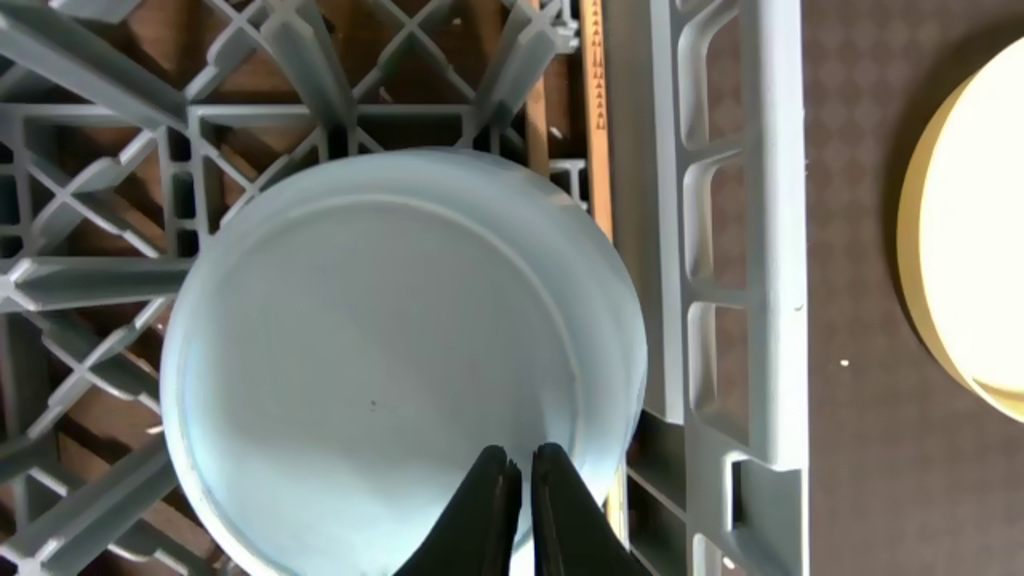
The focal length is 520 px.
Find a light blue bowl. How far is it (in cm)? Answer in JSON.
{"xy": [400, 368], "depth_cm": 10.8}
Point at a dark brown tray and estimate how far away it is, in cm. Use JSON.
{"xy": [847, 160], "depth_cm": 23.3}
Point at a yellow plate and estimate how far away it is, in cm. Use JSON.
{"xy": [976, 240], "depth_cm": 24.4}
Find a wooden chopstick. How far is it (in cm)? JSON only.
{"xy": [596, 111], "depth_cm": 18.9}
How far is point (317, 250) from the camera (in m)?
0.106
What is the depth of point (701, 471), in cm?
15.4
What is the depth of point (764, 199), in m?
0.122
